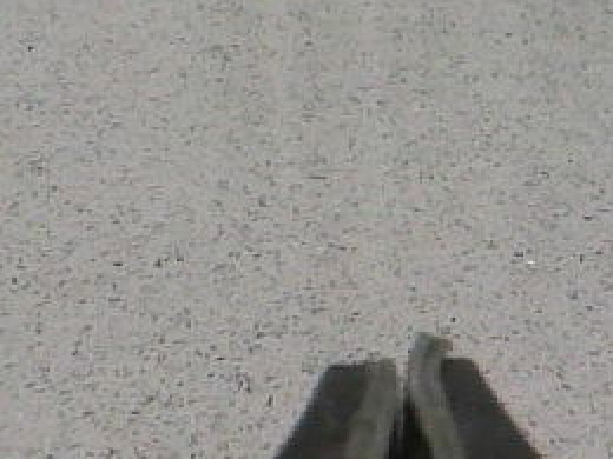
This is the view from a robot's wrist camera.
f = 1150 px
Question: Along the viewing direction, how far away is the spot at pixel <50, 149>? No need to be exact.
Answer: 18 inches

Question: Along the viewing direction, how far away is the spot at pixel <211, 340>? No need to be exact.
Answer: 15 inches

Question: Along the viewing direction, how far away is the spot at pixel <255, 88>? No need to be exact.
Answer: 19 inches

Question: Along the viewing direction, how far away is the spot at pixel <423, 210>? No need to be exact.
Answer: 16 inches

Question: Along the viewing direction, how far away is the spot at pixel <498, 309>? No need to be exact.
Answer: 15 inches

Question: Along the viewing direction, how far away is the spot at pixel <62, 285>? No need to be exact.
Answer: 16 inches

